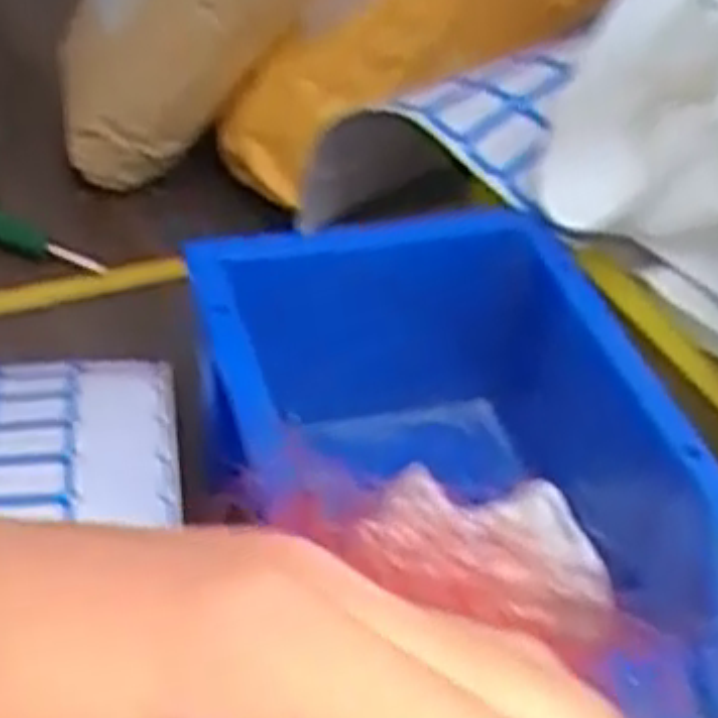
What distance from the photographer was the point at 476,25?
545mm

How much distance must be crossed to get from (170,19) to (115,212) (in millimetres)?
95

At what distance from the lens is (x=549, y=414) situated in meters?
0.41

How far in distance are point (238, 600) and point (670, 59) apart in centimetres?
31.5

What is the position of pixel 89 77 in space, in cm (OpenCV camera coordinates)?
(-11.5, -11.9, 55.9)

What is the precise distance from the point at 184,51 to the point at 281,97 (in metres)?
0.05

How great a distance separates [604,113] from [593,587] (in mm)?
167

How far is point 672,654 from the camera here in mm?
317

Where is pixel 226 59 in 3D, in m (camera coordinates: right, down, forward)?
(-0.054, -0.122, 0.534)

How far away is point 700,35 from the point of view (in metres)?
0.41

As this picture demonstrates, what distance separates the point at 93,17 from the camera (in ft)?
1.93

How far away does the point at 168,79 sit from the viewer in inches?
21.31

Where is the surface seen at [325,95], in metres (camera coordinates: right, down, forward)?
(-0.013, -0.109, 0.544)

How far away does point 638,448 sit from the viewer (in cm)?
37.5

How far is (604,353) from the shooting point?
38.7 cm

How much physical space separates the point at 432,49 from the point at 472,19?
0.02 metres

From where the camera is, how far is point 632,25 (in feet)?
1.32
